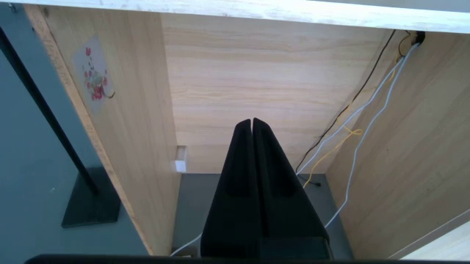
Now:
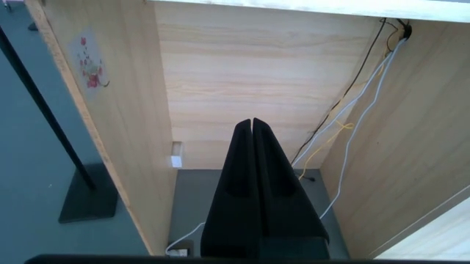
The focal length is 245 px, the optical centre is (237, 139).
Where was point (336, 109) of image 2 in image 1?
[344, 115]
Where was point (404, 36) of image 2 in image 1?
[416, 41]
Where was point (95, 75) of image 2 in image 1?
[100, 87]
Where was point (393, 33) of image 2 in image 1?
[406, 38]
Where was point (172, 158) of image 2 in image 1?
[176, 162]
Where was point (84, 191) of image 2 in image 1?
[86, 195]
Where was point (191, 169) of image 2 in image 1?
[195, 174]
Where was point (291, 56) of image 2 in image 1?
[299, 61]
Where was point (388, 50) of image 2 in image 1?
[400, 55]
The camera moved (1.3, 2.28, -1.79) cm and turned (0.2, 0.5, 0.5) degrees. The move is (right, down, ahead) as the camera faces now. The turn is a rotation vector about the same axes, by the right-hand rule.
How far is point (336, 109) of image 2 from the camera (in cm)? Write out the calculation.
Same point in image 1: (344, 115)
Lens distortion: small
Without the rotation = (344, 115) rotated by (-0.2, -0.5, -0.5) degrees = (341, 115)
Shift in y = 115 - 109 = 6 px, too small to triangulate
Depth by eye ~ 100.8 cm
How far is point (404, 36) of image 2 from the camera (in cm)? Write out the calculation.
Same point in image 1: (416, 41)
Lens distortion: small
Without the rotation = (416, 41) rotated by (-0.2, -0.5, -0.5) degrees = (412, 41)
Shift in x = 412 - 404 = 8 px, too small to triangulate
Depth by eye ~ 75.8 cm
